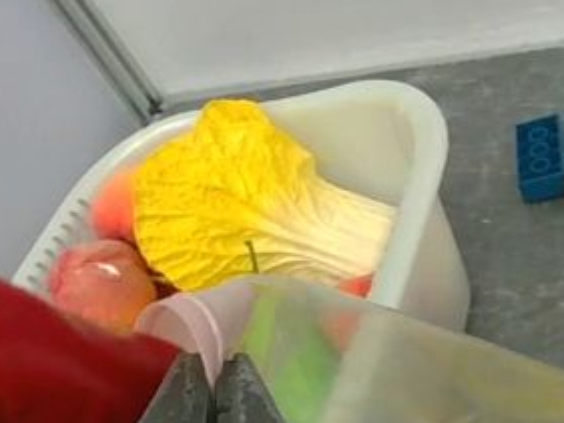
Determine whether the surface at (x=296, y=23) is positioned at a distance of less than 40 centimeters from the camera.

no

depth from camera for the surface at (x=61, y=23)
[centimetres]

94.6 centimeters

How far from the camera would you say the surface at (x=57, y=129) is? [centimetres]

94.0 centimeters

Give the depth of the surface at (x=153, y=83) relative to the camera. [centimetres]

101.8 centimeters

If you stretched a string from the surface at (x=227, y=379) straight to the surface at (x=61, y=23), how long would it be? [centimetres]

88.1 centimeters

